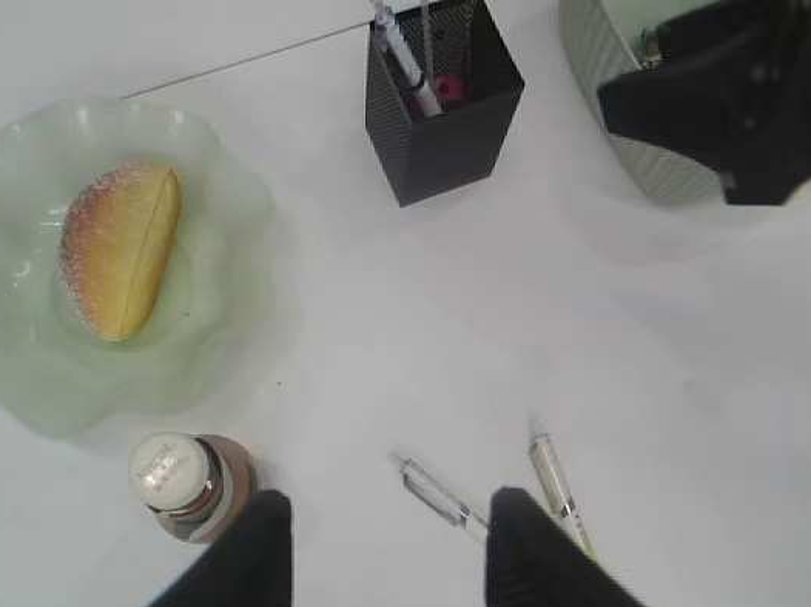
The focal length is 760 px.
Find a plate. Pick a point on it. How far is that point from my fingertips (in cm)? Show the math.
Where the fingertips would meet: pixel (390, 544), depth ≈ 12.0 cm
Plate: pixel (10, 342), depth ≈ 47.7 cm
Forward = object depth - fingertip depth = 47.7 - 12.0 = 35.7 cm
Right of the fingertips ≈ -23.1 cm
Down from the fingertips ≈ -3.3 cm
Total distance = √(forward² + right² + down²) = √(35.7² + (-23.1)² + (-3.3)²) = 42.6 cm
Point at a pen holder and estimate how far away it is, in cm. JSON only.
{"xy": [434, 154], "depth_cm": 47.6}
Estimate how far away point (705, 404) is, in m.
0.505
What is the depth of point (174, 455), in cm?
32.1
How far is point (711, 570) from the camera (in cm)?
47.6
